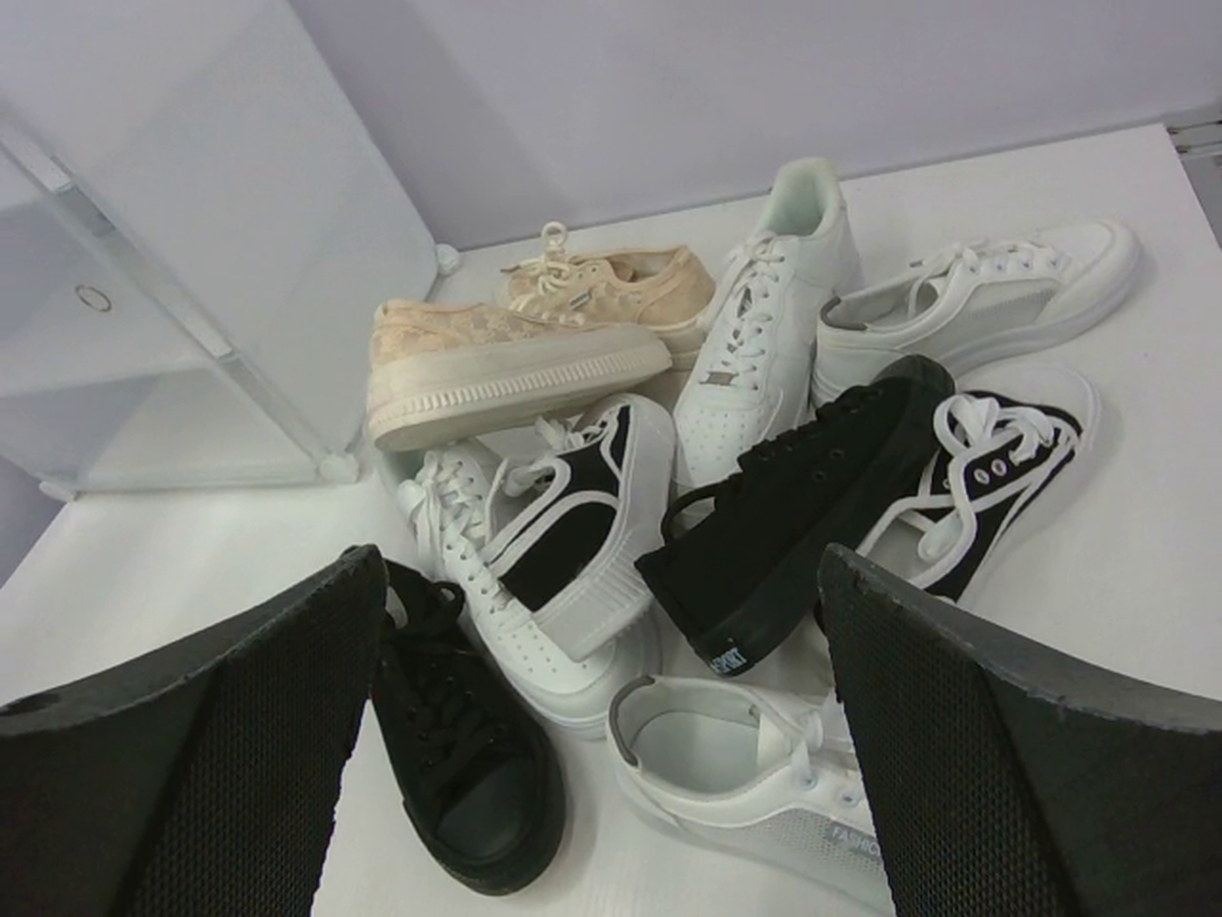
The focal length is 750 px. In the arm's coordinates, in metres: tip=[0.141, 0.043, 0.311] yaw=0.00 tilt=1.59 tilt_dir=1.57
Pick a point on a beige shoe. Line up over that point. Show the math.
Beige shoe: at (461, 371)
Where the gripper would land: (804, 868)
Error right in the image: about -0.142 m
Error up in the image: about 0.257 m
Image right, in the arm's axes = (cos(yaw), sin(yaw)) = (cos(0.00), sin(0.00)) = (1.000, 0.000)
Image up, in the arm's axes = (-sin(yaw), cos(yaw)) = (0.000, 1.000)
Move = error right * image right + error up * image up = -0.142 * (1.000, 0.000) + 0.257 * (0.000, 1.000) = (-0.142, 0.257) m
Goal = tip + move = (0.141, 0.043) + (-0.142, 0.257) = (-0.001, 0.300) m
Length of the move = sqrt((-0.142)^2 + 0.257^2) = 0.294 m
Lined up before moving (within 0.02 m)? 0.294 >= 0.02, so no
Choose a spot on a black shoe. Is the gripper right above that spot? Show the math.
Black shoe: at (736, 581)
Where the gripper would land: (804, 868)
Error right in the image: about -0.002 m
Error up in the image: about 0.108 m
Image right, in the arm's axes = (cos(yaw), sin(yaw)) = (cos(0.00), sin(0.00)) = (1.000, 0.000)
Image up, in the arm's axes = (-sin(yaw), cos(yaw)) = (0.000, 1.000)
Move = error right * image right + error up * image up = -0.002 * (1.000, 0.000) + 0.108 * (0.000, 1.000) = (-0.002, 0.108) m
Goal = tip + move = (0.141, 0.043) + (-0.002, 0.108) = (0.139, 0.151) m
Length of the move = sqrt((-0.002)^2 + 0.108^2) = 0.108 m
Lined up (within 0.02 m)? 0.108 >= 0.02, so no
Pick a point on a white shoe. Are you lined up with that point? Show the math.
White shoe: at (978, 304)
Where the gripper would land: (804, 868)
Error right in the image: about 0.170 m
Error up in the image: about 0.307 m
Image right, in the arm's axes = (cos(yaw), sin(yaw)) = (cos(0.00), sin(0.00)) = (1.000, 0.000)
Image up, in the arm's axes = (-sin(yaw), cos(yaw)) = (0.000, 1.000)
Move = error right * image right + error up * image up = 0.170 * (1.000, 0.000) + 0.307 * (0.000, 1.000) = (0.170, 0.307) m
Goal = tip + move = (0.141, 0.043) + (0.170, 0.307) = (0.311, 0.350) m
Length of the move = sqrt(0.170^2 + 0.307^2) = 0.351 m
Lined up (within 0.02 m)? 0.351 >= 0.02, so no
